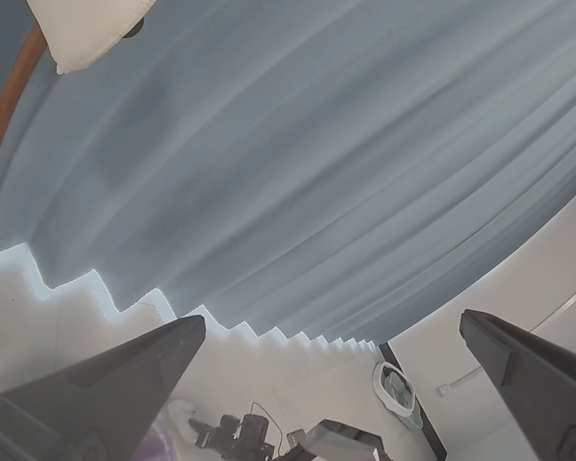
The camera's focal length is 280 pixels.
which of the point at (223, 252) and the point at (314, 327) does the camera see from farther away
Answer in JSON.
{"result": "point at (314, 327)"}
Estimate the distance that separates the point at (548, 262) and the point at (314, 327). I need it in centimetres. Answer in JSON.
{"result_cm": 200.6}
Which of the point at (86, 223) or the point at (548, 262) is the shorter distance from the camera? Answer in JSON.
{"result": "point at (86, 223)"}
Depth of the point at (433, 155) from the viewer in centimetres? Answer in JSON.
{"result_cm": 65.1}
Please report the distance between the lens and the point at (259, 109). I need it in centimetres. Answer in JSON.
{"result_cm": 46.0}
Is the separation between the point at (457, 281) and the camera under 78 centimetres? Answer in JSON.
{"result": false}
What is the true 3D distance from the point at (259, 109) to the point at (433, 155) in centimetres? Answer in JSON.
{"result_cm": 47.9}
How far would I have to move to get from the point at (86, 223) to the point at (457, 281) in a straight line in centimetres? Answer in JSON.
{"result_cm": 201.5}
